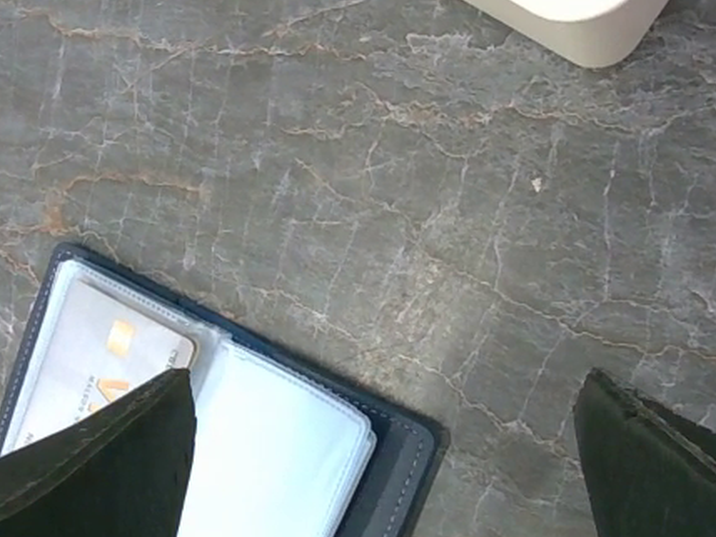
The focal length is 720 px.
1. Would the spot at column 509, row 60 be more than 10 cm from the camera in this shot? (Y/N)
Y.
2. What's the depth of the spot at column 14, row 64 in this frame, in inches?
~11.5 in.
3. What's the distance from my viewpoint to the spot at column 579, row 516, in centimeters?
~18.8 cm.
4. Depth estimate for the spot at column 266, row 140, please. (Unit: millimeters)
~240 mm.
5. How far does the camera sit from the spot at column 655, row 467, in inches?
~4.0 in.
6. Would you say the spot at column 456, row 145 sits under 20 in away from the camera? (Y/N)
Y.
